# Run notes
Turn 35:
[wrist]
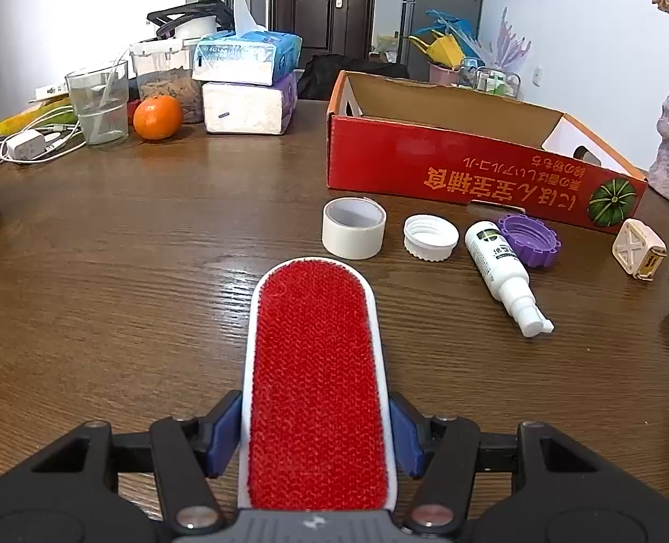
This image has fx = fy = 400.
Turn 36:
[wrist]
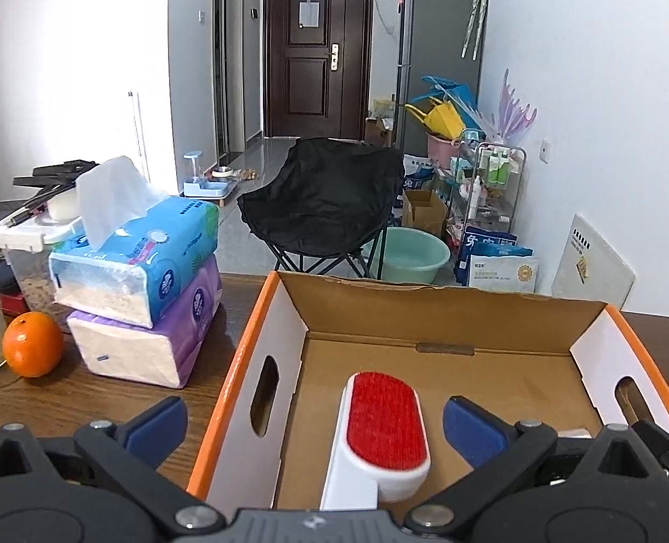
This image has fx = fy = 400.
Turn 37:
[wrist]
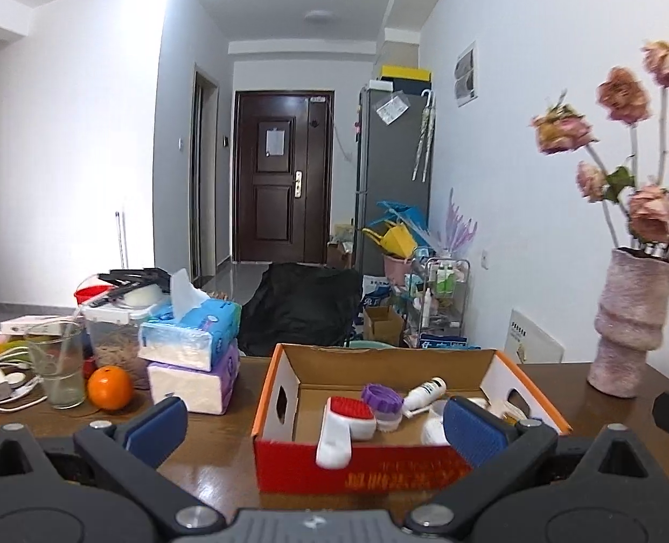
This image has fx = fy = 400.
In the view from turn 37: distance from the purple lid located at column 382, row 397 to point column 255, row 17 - 402.2 cm
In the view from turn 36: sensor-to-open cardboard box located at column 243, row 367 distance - 24.3 cm
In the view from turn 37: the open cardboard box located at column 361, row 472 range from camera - 34.2 cm
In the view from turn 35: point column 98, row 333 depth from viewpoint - 21.1 cm
